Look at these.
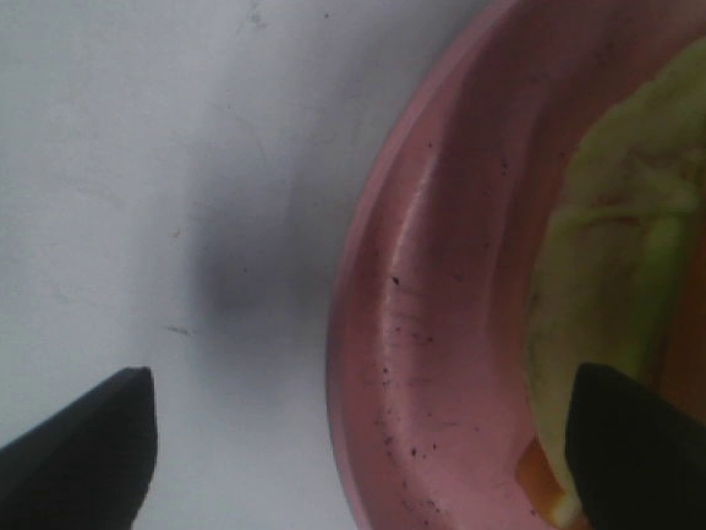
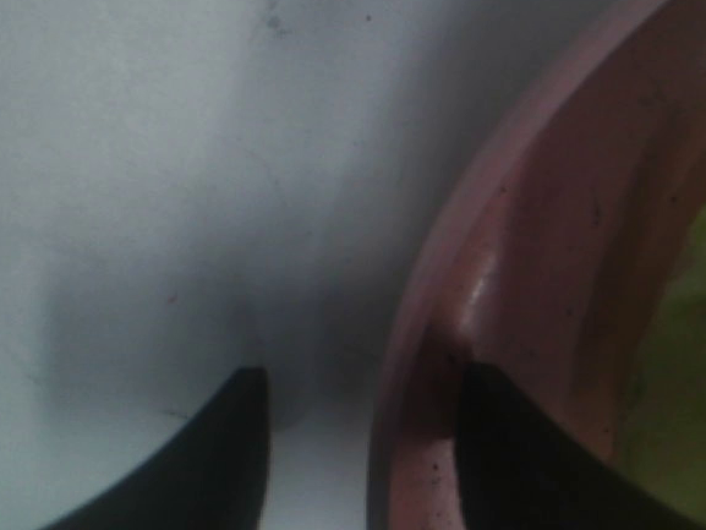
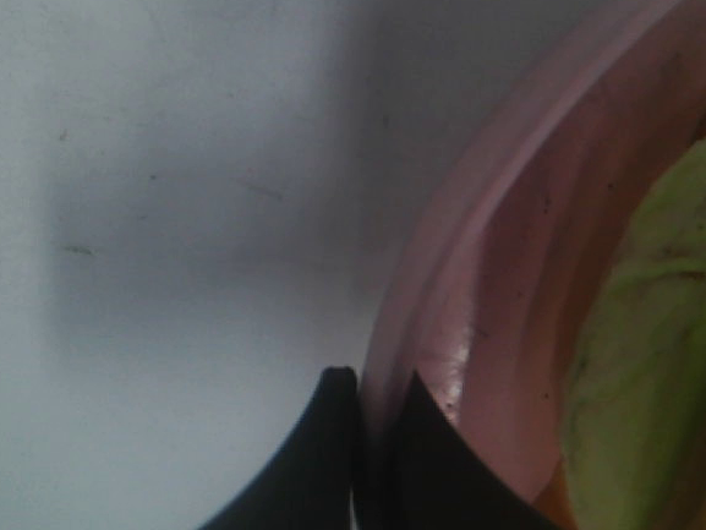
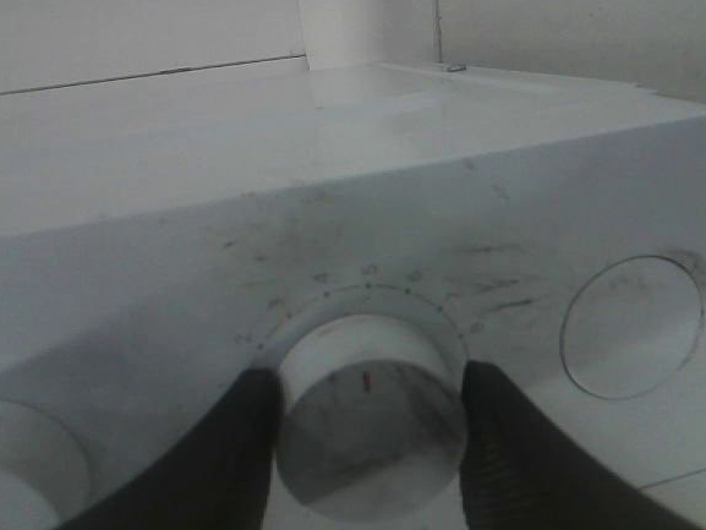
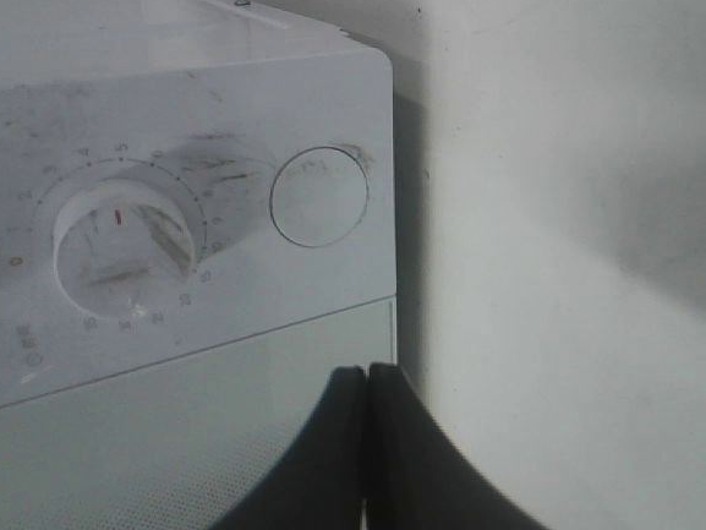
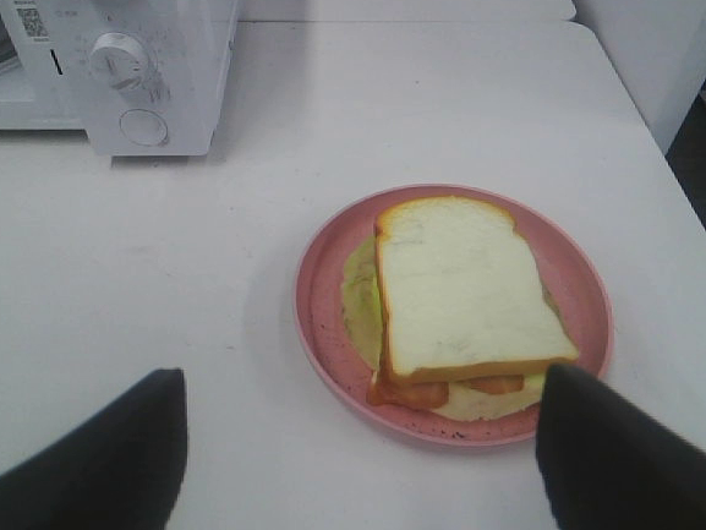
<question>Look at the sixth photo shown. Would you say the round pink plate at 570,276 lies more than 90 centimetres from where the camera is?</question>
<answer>no</answer>
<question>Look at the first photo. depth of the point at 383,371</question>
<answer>16.4 centimetres</answer>
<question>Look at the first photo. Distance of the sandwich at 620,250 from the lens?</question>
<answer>13.6 centimetres</answer>
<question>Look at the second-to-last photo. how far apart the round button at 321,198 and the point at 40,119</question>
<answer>8.5 centimetres</answer>
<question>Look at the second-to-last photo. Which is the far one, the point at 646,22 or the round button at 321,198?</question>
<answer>the round button at 321,198</answer>
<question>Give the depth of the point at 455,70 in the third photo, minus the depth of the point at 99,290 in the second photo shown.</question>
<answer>2.6 centimetres</answer>
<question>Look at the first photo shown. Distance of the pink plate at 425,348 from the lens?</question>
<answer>16.4 centimetres</answer>
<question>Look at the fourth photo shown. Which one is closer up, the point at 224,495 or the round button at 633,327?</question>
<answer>the point at 224,495</answer>
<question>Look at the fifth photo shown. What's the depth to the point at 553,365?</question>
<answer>18.3 centimetres</answer>
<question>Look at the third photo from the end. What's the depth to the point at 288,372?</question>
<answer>11.7 centimetres</answer>
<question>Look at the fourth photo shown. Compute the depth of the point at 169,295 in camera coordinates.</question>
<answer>11.5 centimetres</answer>
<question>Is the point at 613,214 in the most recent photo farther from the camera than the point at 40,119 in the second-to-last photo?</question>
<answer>yes</answer>
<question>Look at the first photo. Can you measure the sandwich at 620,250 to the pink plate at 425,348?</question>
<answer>5.6 centimetres</answer>
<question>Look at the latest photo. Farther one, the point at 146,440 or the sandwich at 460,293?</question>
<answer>the sandwich at 460,293</answer>
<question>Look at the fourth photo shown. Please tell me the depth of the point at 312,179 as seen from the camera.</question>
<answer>11.5 centimetres</answer>
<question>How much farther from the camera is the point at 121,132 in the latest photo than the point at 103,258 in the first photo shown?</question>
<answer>33.6 centimetres</answer>
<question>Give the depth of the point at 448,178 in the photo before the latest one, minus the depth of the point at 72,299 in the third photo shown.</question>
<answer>6.6 centimetres</answer>
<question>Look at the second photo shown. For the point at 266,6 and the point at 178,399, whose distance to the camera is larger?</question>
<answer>the point at 178,399</answer>
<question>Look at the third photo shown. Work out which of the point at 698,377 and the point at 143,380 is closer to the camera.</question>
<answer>the point at 698,377</answer>
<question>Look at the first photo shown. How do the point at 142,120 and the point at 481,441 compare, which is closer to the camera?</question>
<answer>the point at 142,120</answer>
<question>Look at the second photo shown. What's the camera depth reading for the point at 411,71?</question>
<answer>11.4 centimetres</answer>
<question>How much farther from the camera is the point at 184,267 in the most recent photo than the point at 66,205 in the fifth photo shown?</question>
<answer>28.3 centimetres</answer>
